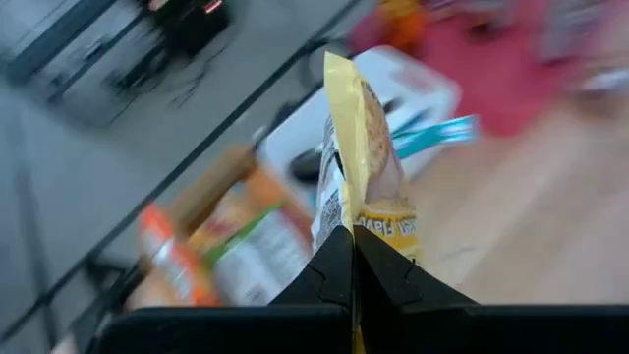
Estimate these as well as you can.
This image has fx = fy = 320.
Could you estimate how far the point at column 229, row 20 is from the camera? Approximately 227.0 cm.
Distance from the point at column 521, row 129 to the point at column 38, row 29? It comes to 261.6 cm.
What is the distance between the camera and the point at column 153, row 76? The depth is 229.9 cm.
